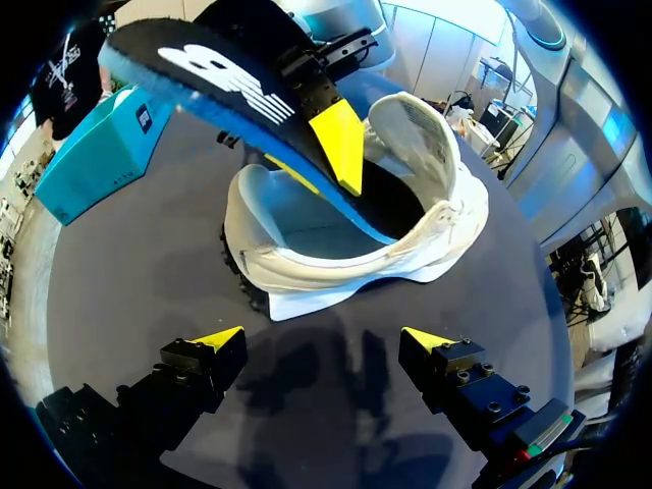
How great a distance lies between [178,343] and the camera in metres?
0.065

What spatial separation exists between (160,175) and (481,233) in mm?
497

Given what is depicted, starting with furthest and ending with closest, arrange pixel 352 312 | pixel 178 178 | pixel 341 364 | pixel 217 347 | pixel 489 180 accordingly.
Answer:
1. pixel 489 180
2. pixel 178 178
3. pixel 352 312
4. pixel 341 364
5. pixel 217 347

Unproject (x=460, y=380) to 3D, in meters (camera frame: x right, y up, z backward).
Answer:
(0.046, -0.044, -0.051)

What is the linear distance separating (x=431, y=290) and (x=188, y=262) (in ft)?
0.855

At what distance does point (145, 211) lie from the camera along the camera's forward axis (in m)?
0.228

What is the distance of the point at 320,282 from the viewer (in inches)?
4.91

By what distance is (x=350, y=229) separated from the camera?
0.206 metres

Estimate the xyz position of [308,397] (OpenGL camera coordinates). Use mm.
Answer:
(-14, -127, -153)

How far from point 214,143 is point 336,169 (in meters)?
0.323

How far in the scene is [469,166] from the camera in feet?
1.025

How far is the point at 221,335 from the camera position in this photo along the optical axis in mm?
86

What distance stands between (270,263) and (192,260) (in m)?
0.145

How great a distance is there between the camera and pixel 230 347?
3.27 inches

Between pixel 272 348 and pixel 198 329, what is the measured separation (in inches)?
2.99

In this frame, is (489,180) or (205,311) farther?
(489,180)

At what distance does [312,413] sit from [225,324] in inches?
4.41

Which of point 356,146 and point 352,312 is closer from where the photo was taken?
point 356,146

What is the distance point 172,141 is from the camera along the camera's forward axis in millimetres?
306

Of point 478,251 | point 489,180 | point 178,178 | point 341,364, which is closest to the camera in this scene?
point 341,364

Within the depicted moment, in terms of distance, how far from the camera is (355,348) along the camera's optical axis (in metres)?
0.175

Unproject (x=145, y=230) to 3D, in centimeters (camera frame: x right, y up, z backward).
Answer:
(-24.0, 2.5, -21.4)

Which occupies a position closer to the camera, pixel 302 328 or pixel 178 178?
pixel 302 328
